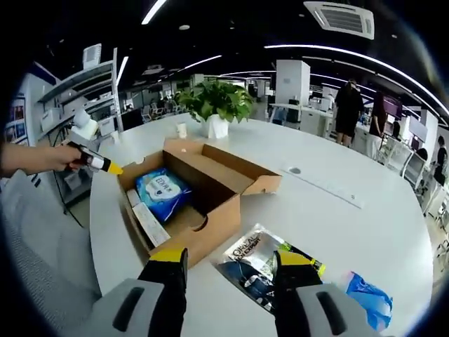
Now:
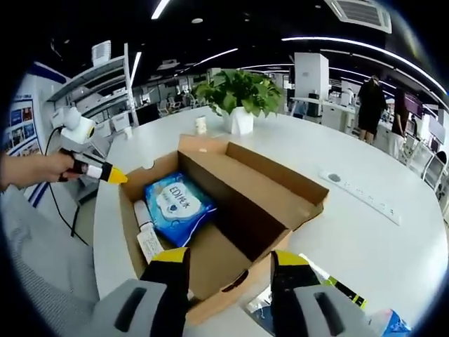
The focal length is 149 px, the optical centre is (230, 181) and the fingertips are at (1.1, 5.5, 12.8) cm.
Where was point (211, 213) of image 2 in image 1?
[188, 195]
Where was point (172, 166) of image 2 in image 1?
[158, 162]
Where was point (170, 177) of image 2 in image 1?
[156, 171]
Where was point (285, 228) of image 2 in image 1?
[234, 193]
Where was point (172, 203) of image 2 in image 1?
[158, 189]
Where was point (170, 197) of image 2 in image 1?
[157, 185]
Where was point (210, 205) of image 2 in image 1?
[186, 188]
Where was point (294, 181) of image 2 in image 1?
[254, 172]
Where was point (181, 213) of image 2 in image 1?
[165, 196]
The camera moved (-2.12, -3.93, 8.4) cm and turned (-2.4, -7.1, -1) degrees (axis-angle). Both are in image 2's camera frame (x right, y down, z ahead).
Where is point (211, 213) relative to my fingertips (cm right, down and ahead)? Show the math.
Match in image 1: (188, 195)
Lens distortion: small
Corrected for the turn = (188, 195) rotated by (2.4, 7.1, 1) degrees = (207, 188)
Disparity in y = 188 - 213 = -25 px
Pixels from centre = 188 - 181 = 7 px
Depth = (focal length * move down - pixels from centre * move ahead) / disparity = (149 * (-3.93) - 7 * 8.4) / (-25) = (-585.57 - 58.8) / (-25) = -644.37 / (-25) = 25.8 cm
Right of the camera ≈ -3.3 cm
Down from the camera ≈ 5.9 cm
From the fingertips = (right, down, depth) - fingertips = (-3.3, 5.9, 25.8) - (1.1, 5.5, 12.8) = (-4.4, 0.4, 13.0) cm
Between the fingers? no
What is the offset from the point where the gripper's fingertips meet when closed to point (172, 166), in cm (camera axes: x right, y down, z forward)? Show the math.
Match in image 1: (158, 162)
Lens distortion: too large to triangulate
Estimated depth ≈ 32.8 cm
Right of the camera ≈ -13.6 cm
Down from the camera ≈ -3.5 cm
From the fingertips = (right, down, depth) - fingertips = (-13.6, -3.5, 32.8) - (1.1, 5.5, 12.8) = (-14.7, -9.0, 20.0) cm
Between the fingers? no
